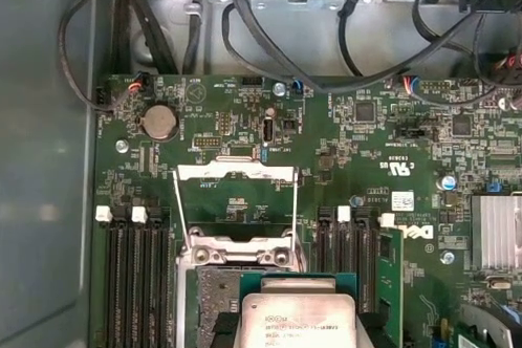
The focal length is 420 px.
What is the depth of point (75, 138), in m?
0.233
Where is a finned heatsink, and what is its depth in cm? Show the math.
Position in the image: (514, 231)
Endpoints: (514, 195), (516, 269)
Apparent span = sqrt((516 - 514)**2 + (269 - 195)**2) = 74 px
Real span ~ 4.1 cm
Depth = focal length * real span / apparent span = 420 * 4.1 / 74 = 23.3 cm
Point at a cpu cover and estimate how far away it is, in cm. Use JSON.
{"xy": [236, 166], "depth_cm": 24.6}
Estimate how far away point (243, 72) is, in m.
0.267
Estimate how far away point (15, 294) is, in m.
0.181
